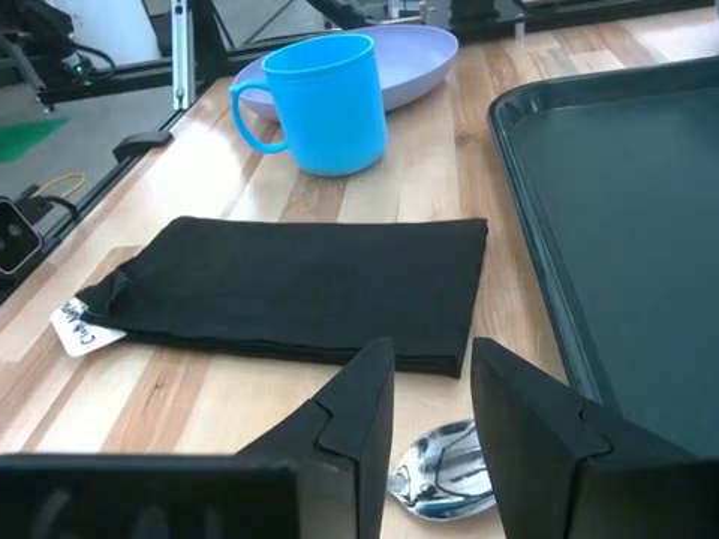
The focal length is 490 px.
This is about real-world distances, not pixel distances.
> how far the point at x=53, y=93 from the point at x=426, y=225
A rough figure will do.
27 inches or so.
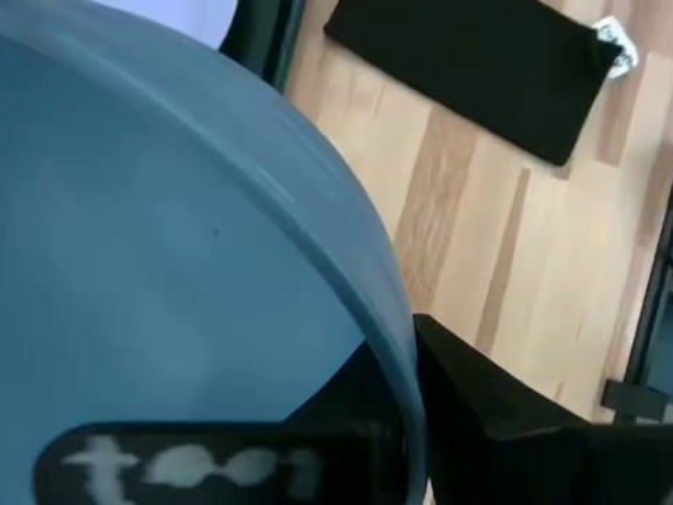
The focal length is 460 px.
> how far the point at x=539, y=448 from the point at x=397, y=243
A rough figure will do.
13 inches or so.
